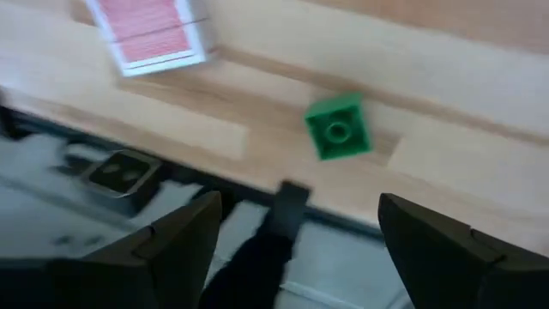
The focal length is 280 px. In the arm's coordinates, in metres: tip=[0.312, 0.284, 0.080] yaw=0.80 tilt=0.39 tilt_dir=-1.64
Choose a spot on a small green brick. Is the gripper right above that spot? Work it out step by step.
Small green brick: at (336, 129)
Spot straight below the gripper: (329, 123)
Gap right in the image ≈ 0.005 m
Gap up in the image ≈ -0.005 m
Image right, in the arm's axes = (cos(yaw), sin(yaw)) = (cos(0.80), sin(0.80)) = (0.697, 0.717)
Image up, in the arm's axes = (-sin(yaw), cos(yaw)) = (-0.717, 0.697)
Move = gap right * image right + gap up * image up = 0.005 * (0.697, 0.717) + (-0.005) * (-0.717, 0.697) = (0.007, 0.000) m
Goal = tip + move = (0.312, 0.284) + (0.007, 0.000) = (0.319, 0.284) m
Length of the move = sqrt(0.007^2 + 0.000^2) = 0.007 m
Lined up (within 0.02 m)? 0.007 < 0.02, so yes
